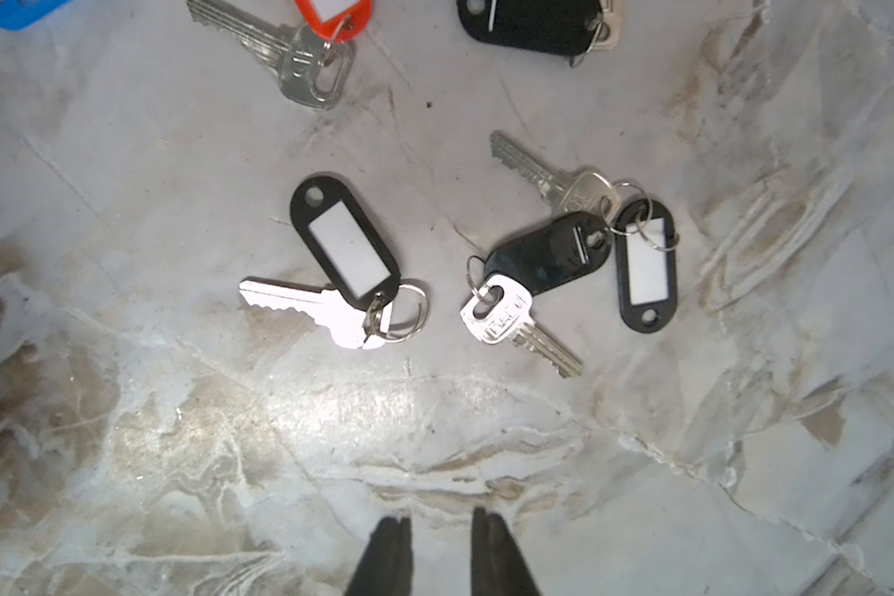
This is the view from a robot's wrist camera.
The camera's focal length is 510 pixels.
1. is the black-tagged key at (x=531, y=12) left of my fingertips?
No.
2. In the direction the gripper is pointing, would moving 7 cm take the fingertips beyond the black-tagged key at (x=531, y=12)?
No.
